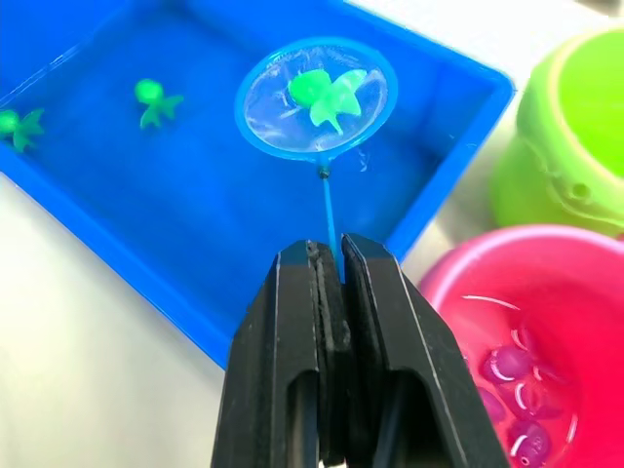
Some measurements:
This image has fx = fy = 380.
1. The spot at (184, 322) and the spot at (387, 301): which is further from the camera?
The spot at (184, 322).
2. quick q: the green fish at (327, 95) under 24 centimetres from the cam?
Yes.
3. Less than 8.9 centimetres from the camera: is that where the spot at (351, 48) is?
No.
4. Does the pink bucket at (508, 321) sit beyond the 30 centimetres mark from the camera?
No.
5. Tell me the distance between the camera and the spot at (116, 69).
28.6 centimetres.
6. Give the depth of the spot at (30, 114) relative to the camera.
26.4 centimetres.
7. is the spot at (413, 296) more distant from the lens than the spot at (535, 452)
No.
